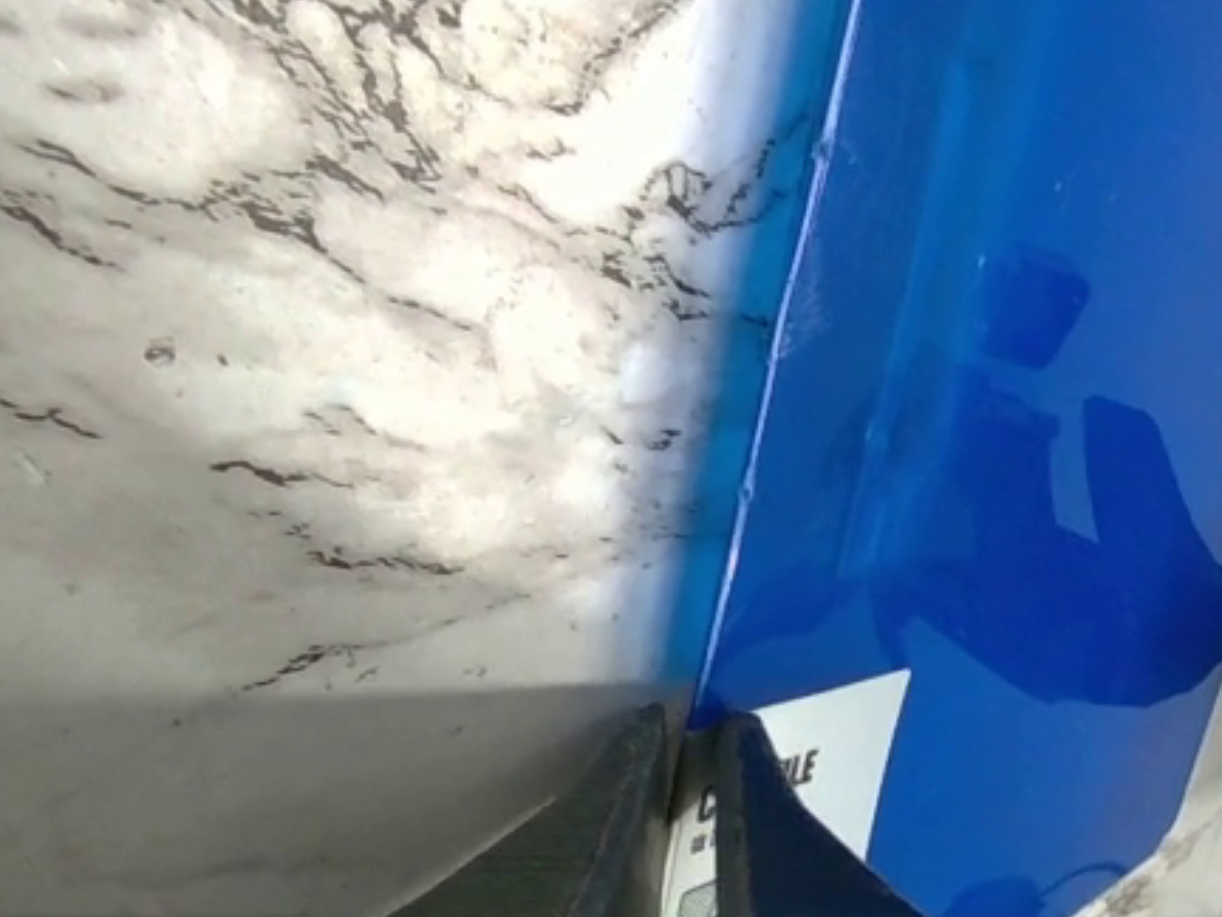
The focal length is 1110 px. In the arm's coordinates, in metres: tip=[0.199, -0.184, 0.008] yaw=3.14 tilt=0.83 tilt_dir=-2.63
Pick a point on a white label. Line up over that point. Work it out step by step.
White label: at (833, 737)
Spot straight below the gripper: (651, 709)
Error right in the picture ≈ 0.038 m
Error up in the picture ≈ -0.023 m
Picture right, in the arm's axes = (cos(yaw), sin(yaw)) = (cos(3.14), sin(3.14)) = (-1.000, 0.002)
Picture up, in the arm's axes = (-sin(yaw), cos(yaw)) = (-0.002, -1.000)
Move = error right · picture right + error up · picture up = 0.038 · (-1.000, 0.002) + (-0.023) · (-0.002, -1.000) = (-0.038, 0.023) m
Goal = tip + move = (0.199, -0.184) + (-0.038, 0.023) = (0.161, -0.161) m
Distance to move = √((-0.038)² + 0.023²) = 0.044 m
Lined up to begin with (within 0.02 m)? 0.044 ≥ 0.02, so no
